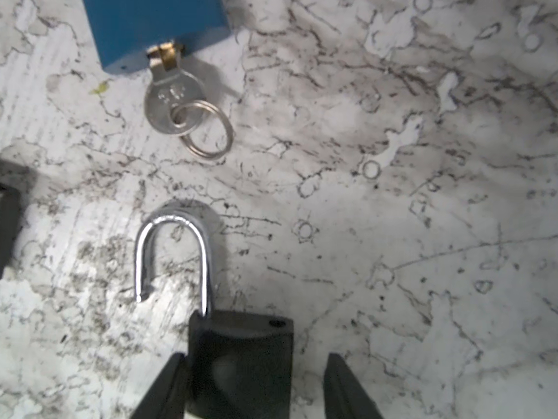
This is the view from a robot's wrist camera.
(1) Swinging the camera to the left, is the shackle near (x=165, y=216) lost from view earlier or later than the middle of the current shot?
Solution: later
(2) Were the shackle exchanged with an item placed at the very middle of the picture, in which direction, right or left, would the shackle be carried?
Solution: right
